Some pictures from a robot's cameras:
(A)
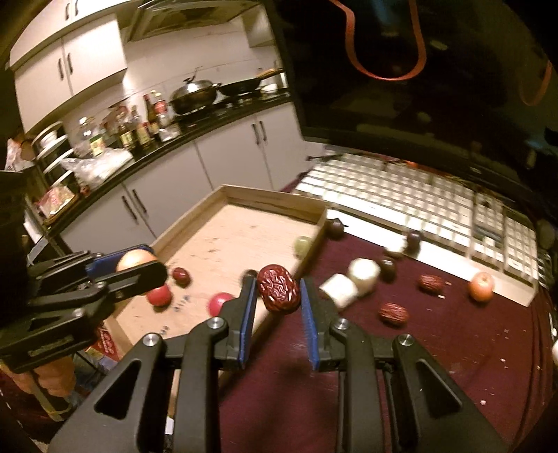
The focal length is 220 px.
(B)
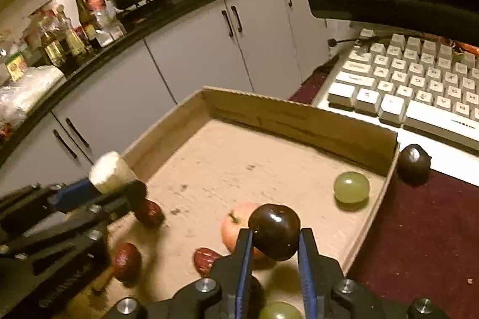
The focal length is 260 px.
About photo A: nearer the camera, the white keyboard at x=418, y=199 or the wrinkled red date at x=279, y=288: The wrinkled red date.
